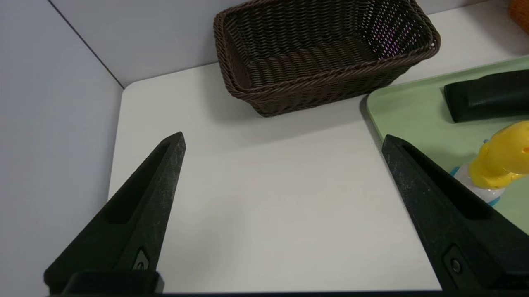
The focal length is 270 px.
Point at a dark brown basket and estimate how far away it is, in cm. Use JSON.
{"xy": [311, 52], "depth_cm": 49.7}
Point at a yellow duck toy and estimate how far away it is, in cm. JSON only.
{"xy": [498, 166], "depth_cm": 28.5}
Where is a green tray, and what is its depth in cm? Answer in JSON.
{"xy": [406, 105], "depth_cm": 42.1}
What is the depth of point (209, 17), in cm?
45.7
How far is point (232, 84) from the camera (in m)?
0.36
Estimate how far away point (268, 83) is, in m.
0.47
